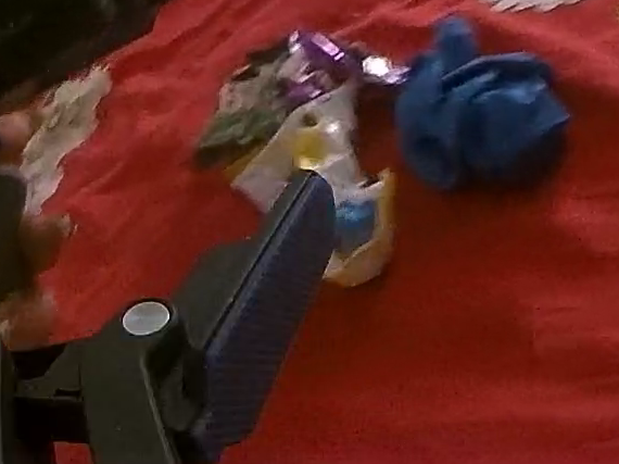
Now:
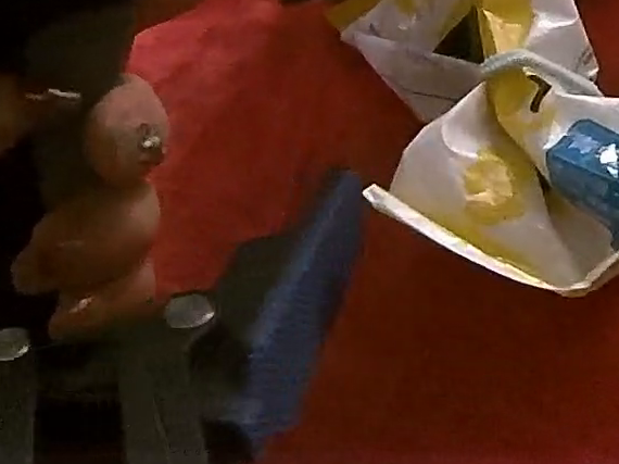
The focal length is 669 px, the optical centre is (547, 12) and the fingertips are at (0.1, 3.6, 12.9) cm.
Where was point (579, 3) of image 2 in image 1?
[355, 146]
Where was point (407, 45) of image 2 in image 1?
[267, 182]
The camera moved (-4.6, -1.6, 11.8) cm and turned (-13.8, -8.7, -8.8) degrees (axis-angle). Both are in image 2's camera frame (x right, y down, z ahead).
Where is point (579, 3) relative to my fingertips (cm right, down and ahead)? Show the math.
Same point in image 1: (355, 146)
Lens distortion: too large to triangulate
Depth by eye ≈ 16.5 cm
Right of the camera = (x − centre x) × depth ÷ focal length = (579 − 547) × 16.5 ÷ 669 = 0.8 cm
Down from the camera = (y − centre y) × depth ÷ focal length = (3 − 12) × 16.5 ÷ 669 = -0.2 cm
Offset = (right, down, depth) − fingertips = (0.8, -0.2, 16.5) − (0.1, 3.6, 12.9) = (0.7, -3.8, 3.6) cm
Between the fingers? no
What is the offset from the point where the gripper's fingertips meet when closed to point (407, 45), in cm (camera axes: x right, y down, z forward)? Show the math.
Same point in image 1: (267, 182)
Lens distortion: too large to triangulate
Depth by eye ≈ 16.1 cm
Right of the camera = (x − centre x) × depth ÷ focal length = (407 − 547) × 16.1 ÷ 669 = -3.4 cm
Down from the camera = (y − centre y) × depth ÷ focal length = (45 − 12) × 16.1 ÷ 669 = 0.8 cm
Offset = (right, down, depth) − fingertips = (-3.4, 0.8, 16.1) − (0.1, 3.6, 12.9) = (-3.5, -2.8, 3.2) cm
Between the fingers? no
